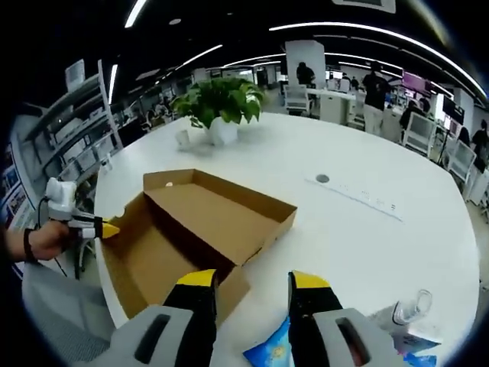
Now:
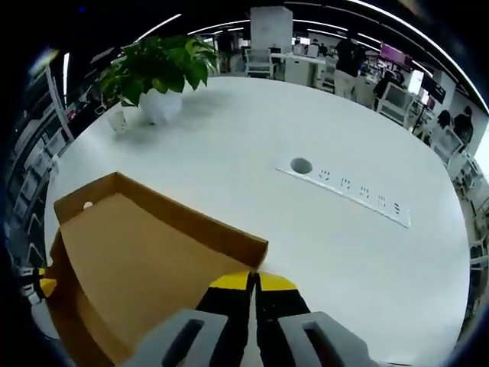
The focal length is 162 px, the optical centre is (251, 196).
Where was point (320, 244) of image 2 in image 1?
[332, 222]
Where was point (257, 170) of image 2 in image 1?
[293, 179]
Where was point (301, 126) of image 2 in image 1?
[326, 154]
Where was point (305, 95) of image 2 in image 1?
[334, 130]
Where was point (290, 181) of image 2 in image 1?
[315, 187]
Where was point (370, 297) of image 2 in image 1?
[370, 261]
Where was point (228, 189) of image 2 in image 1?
[274, 189]
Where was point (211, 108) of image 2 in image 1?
[260, 139]
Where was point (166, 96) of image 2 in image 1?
[226, 125]
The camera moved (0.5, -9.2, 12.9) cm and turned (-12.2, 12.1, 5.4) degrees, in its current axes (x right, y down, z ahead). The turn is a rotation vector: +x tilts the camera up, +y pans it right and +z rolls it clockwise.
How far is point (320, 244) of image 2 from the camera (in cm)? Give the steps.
Same point in image 1: (332, 222)
Lens distortion: too large to triangulate
Estimated depth ~ 19.9 cm
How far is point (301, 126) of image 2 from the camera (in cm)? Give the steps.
Same point in image 1: (326, 154)
Lens distortion: too large to triangulate
Estimated depth ~ 37.2 cm
